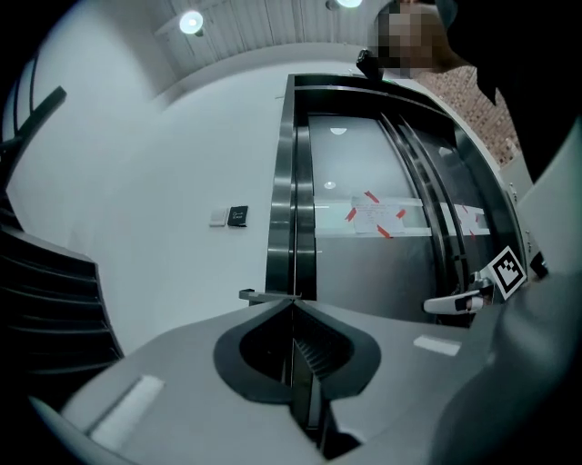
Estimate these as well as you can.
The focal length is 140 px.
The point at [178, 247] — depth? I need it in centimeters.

56.1 centimeters

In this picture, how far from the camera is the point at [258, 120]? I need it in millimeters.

790 millimeters

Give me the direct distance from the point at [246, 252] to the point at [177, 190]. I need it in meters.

0.636 meters

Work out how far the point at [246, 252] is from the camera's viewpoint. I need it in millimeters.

519 millimeters

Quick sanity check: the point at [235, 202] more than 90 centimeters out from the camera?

No

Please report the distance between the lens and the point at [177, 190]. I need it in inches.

26.6 inches

